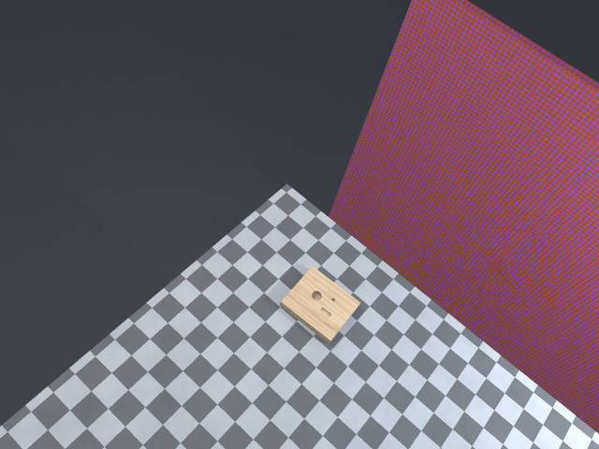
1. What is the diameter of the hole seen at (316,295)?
2 centimetres
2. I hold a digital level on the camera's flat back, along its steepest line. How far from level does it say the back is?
33 degrees
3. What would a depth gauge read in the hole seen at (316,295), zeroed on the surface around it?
1 centimetre
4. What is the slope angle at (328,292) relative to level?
0 degrees
